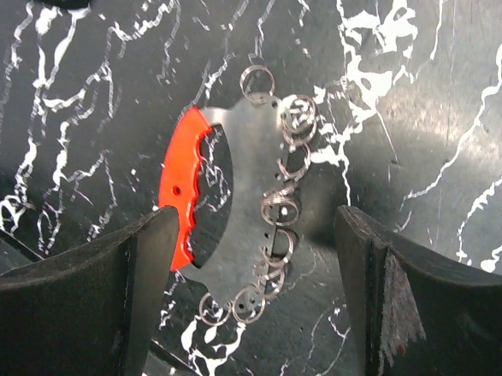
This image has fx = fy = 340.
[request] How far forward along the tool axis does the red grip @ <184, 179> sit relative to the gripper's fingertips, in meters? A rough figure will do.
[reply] approximately 0.07 meters
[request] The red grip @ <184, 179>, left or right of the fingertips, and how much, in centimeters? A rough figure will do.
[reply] left 5 centimeters
